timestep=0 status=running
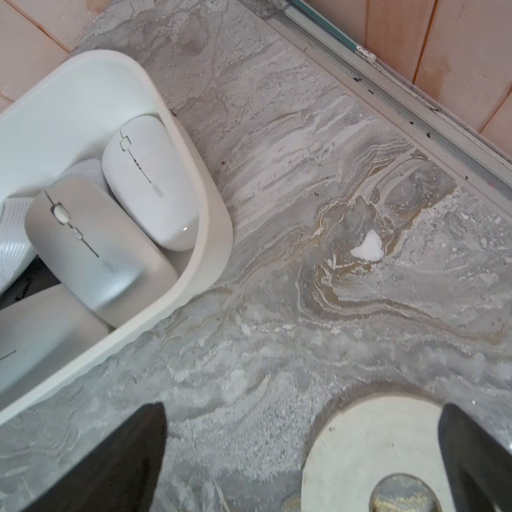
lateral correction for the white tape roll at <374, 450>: right
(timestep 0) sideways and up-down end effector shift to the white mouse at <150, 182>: 4.2 inches to the left, 1.1 inches up
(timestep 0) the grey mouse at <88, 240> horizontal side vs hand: left
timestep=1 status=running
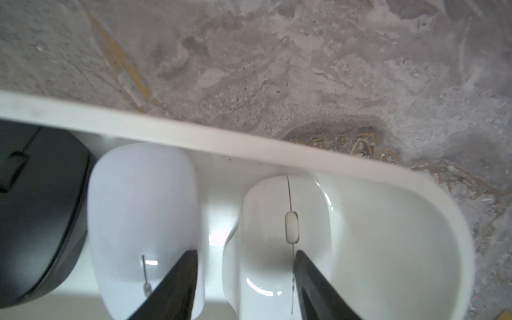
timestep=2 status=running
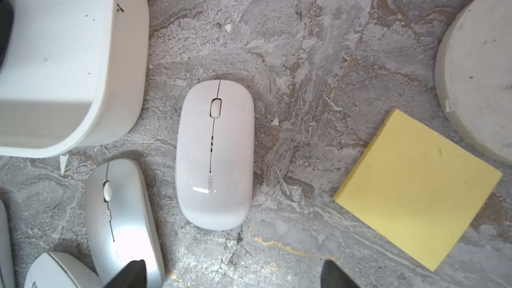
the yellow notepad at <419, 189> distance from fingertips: 5.7 inches
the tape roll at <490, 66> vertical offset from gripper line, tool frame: 2.5 inches up
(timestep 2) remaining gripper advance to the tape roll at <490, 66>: 3.7 inches
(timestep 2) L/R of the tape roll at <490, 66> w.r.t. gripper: right
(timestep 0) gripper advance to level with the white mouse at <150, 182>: 5.7 inches
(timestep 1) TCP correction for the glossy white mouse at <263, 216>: 0.3 inches to the right, 0.8 inches up
